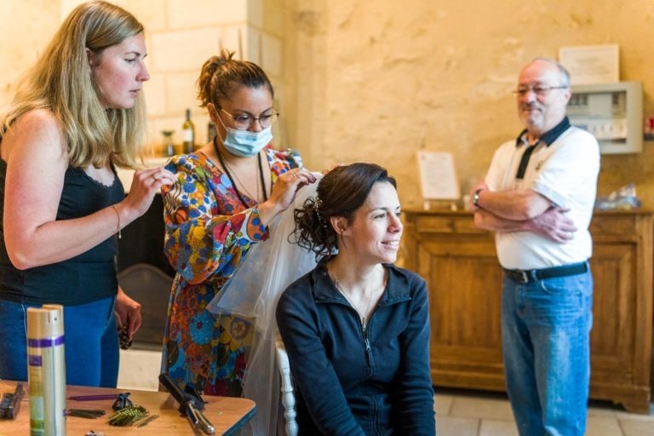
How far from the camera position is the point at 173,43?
4094 millimetres

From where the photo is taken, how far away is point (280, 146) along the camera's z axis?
423cm

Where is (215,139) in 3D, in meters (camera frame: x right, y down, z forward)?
(-0.32, -0.22, 1.93)

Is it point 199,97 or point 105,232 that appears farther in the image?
point 199,97

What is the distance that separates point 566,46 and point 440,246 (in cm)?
139

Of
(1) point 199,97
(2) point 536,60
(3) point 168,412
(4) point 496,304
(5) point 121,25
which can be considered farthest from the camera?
(4) point 496,304

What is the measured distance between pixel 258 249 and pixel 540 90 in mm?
1461

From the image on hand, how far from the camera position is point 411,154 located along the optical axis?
4.25 metres

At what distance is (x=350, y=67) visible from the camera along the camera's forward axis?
434 centimetres

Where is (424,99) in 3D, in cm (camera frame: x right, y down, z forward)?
(60, -74, 419)

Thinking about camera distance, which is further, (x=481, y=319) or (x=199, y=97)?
(x=481, y=319)

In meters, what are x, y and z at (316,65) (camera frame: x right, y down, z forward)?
(-0.07, -1.00, 4.42)

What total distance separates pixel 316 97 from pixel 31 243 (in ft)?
10.4

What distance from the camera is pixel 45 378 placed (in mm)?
1116

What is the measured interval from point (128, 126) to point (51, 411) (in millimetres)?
883

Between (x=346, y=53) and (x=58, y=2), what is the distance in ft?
6.28

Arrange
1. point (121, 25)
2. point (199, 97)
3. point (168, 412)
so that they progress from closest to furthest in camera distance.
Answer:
point (168, 412), point (121, 25), point (199, 97)

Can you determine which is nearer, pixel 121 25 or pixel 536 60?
pixel 121 25

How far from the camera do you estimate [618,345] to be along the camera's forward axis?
3.43 meters

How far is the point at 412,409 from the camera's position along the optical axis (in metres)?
1.69

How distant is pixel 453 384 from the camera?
3.70 metres

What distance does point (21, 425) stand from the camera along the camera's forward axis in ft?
4.15

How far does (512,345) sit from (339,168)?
1.29m
